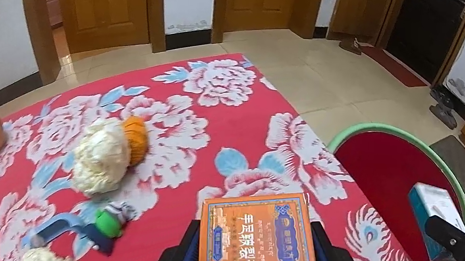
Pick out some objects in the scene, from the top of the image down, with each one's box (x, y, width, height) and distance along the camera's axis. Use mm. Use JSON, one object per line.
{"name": "orange pumpkin", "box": [122, 116, 27, 50], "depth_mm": 226}
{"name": "white cauliflower", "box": [72, 119, 58, 77], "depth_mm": 166}
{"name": "green plastic object", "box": [95, 209, 28, 30], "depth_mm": 163}

